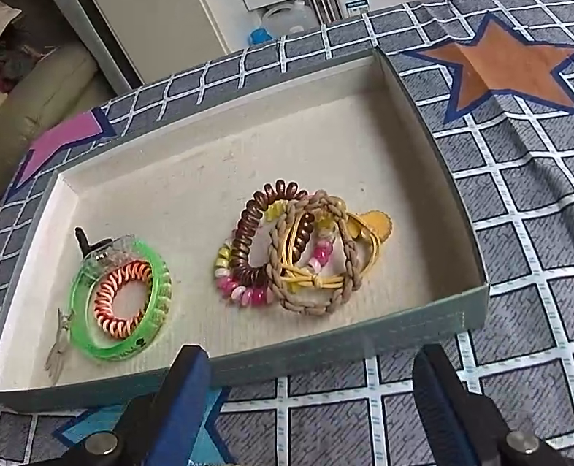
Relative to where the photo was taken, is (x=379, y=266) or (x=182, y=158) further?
(x=182, y=158)

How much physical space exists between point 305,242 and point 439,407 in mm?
158

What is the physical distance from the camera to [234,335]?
0.747ft

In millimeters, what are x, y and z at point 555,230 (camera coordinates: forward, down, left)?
(201, -2, -137)

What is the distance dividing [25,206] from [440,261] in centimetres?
42.0

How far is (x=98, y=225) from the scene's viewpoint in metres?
0.34

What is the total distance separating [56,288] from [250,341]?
0.594ft

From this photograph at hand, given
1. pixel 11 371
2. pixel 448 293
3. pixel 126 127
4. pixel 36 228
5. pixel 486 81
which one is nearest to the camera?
pixel 448 293

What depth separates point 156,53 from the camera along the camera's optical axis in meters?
1.06

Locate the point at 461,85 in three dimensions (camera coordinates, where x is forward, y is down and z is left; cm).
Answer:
(29.4, -10.7, -12.4)

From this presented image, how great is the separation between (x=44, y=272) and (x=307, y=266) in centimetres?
21.9

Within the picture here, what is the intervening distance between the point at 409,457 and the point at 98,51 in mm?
1212

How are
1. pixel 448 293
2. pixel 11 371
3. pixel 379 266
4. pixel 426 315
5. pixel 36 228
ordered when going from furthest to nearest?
pixel 36 228
pixel 11 371
pixel 379 266
pixel 448 293
pixel 426 315

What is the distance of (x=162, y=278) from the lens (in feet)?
0.81

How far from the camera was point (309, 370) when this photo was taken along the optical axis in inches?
7.97

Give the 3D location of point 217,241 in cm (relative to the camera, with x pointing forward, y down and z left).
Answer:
(27.5, 0.5, 4.3)

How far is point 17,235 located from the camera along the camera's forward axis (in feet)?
1.31

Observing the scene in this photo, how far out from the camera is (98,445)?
0.07m

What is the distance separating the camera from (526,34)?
1.018 ft

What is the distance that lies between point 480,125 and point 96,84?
1131 millimetres

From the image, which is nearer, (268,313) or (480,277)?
(480,277)

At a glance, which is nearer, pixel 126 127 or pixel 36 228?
pixel 36 228

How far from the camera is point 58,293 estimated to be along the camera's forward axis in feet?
1.00
